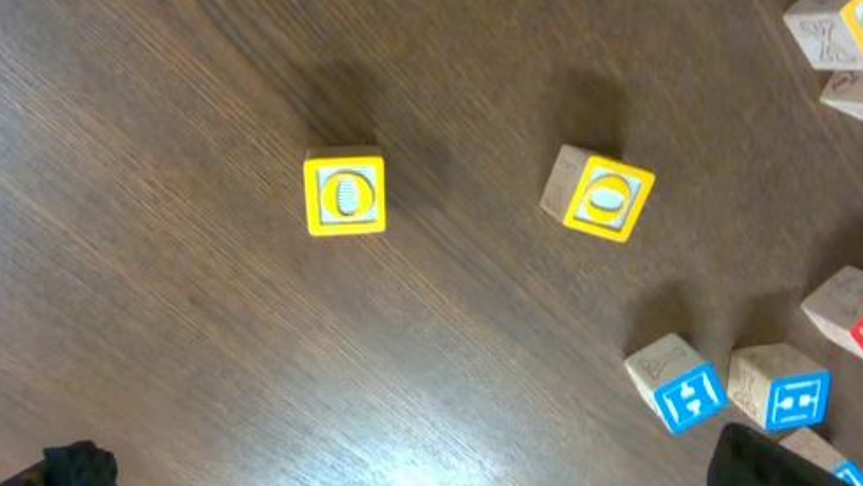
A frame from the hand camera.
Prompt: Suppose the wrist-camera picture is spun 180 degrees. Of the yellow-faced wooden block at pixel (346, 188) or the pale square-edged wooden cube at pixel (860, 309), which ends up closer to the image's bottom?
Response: The yellow-faced wooden block

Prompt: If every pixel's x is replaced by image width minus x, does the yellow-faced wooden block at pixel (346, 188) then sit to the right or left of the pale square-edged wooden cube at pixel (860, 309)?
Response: Right

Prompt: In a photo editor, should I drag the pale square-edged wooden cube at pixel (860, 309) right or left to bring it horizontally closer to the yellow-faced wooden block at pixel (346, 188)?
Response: Left

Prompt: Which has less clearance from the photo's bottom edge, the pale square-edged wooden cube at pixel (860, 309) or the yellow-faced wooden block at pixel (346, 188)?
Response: The pale square-edged wooden cube

